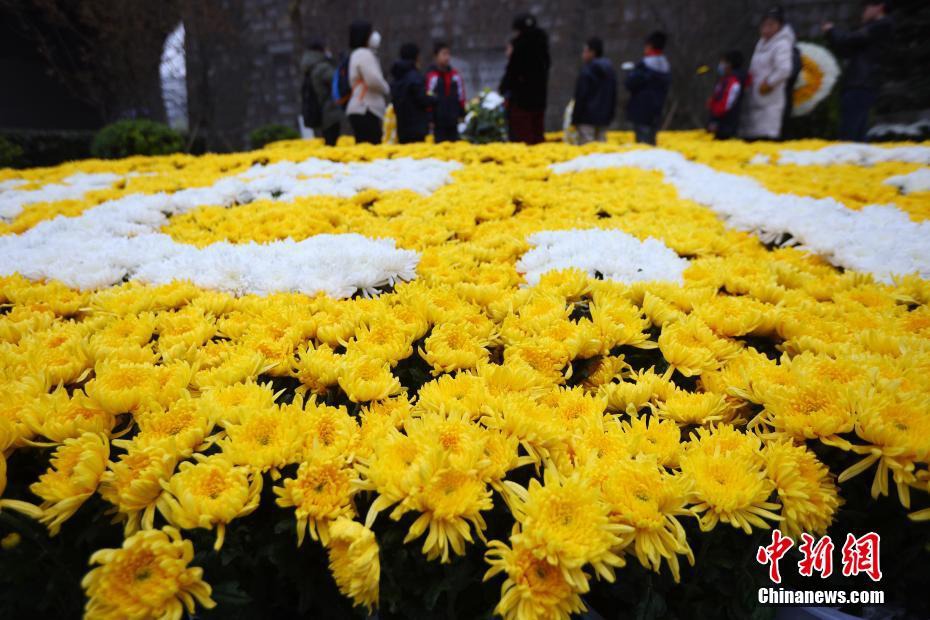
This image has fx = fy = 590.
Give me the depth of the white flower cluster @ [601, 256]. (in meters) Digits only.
2.52

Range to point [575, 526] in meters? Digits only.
1.62

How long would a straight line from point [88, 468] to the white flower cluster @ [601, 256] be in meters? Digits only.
1.97

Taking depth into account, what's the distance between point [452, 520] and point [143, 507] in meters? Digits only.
0.88

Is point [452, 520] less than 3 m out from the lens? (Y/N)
Y

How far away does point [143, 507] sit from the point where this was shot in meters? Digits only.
1.69

